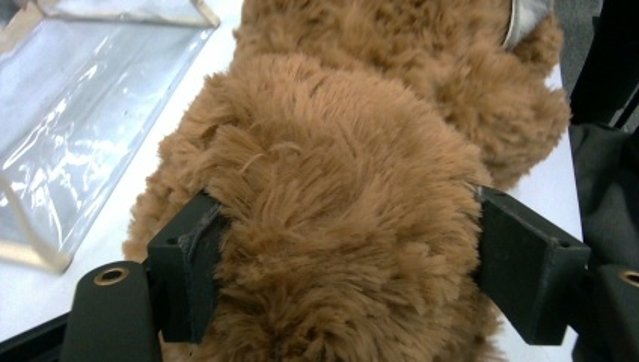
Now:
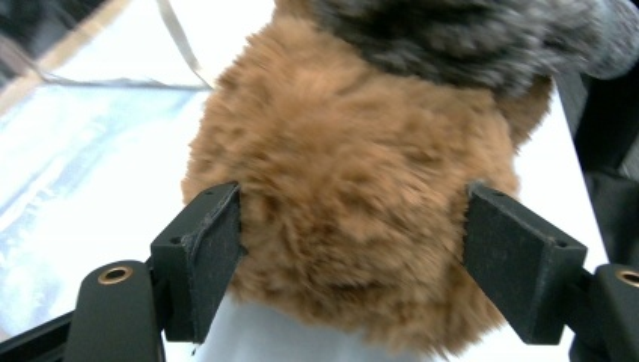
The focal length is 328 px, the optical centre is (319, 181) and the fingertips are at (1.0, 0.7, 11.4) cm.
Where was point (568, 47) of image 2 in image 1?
out of view
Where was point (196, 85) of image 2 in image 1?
[199, 22]
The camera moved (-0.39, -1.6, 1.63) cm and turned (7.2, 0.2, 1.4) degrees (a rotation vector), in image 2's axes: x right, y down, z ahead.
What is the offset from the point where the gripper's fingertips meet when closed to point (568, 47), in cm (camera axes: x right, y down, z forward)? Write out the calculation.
Match in image 1: out of view, so can't triangulate
Depth by eye ≈ 12.7 cm
Right of the camera ≈ 9.8 cm
Down from the camera ≈ -5.2 cm
From the fingertips = (right, down, depth) - fingertips = (9.8, -5.2, 12.7) - (1.0, 0.7, 11.4) = (8.8, -5.9, 1.3) cm
Between the fingers? no
